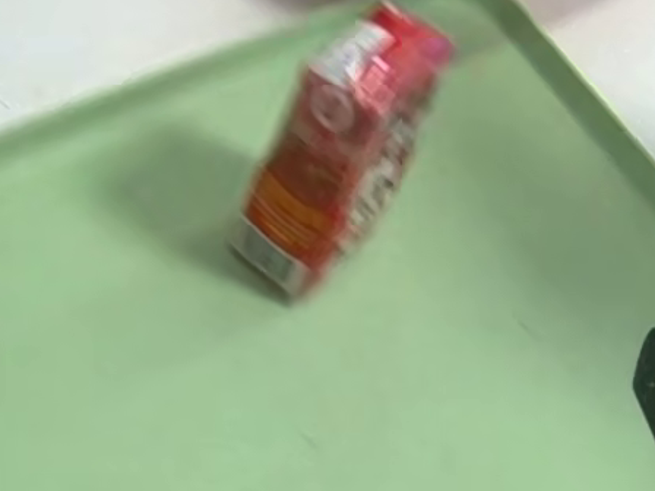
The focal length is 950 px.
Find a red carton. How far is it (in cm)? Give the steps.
Location: (328, 177)
Edges: (280, 286), (404, 12)
Apparent span = √((404 − 280)² + (286 − 12)²) = 301 px
Actual span ≈ 9.7 cm
Depth = focal length × actual span / apparent span = 950 × 9.7 / 301 = 30.6 cm
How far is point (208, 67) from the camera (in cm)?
36.8
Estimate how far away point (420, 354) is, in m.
0.347
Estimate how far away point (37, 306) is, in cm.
30.8
